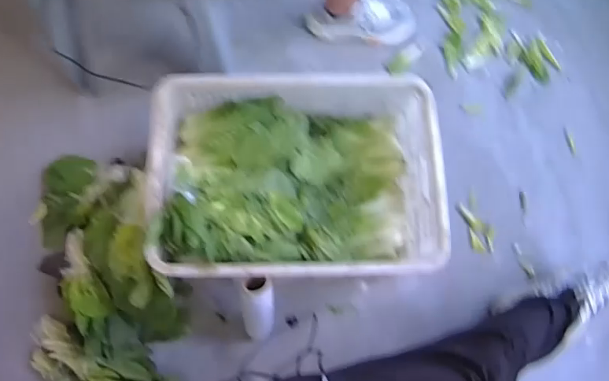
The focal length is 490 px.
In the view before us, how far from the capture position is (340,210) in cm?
97.3

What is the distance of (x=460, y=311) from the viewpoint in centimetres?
113.8

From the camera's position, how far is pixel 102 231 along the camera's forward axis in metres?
0.869

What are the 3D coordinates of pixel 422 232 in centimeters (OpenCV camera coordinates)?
(23.8, 8.7, 95.5)

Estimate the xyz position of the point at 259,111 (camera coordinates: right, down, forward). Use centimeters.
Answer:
(-8.6, -15.1, 92.2)

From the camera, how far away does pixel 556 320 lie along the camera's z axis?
89.3cm

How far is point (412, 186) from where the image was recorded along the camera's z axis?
3.342 feet

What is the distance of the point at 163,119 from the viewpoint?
0.862 meters

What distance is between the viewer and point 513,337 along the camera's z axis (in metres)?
0.785

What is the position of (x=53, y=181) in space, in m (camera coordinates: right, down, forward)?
(-0.589, -0.013, 1.039)

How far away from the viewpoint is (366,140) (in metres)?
0.998

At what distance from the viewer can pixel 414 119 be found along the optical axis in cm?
96.2
